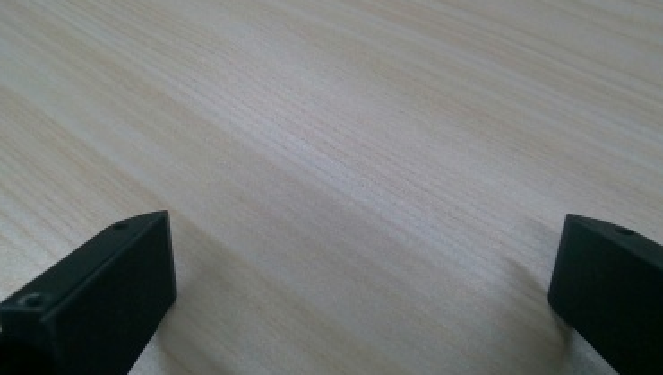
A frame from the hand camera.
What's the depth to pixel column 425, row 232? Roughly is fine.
4 inches
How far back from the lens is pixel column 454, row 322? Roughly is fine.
4 inches
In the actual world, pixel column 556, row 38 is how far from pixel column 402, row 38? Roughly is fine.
2 inches
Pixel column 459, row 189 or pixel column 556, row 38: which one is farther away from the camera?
pixel column 556, row 38
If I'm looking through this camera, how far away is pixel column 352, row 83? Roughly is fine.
5 inches
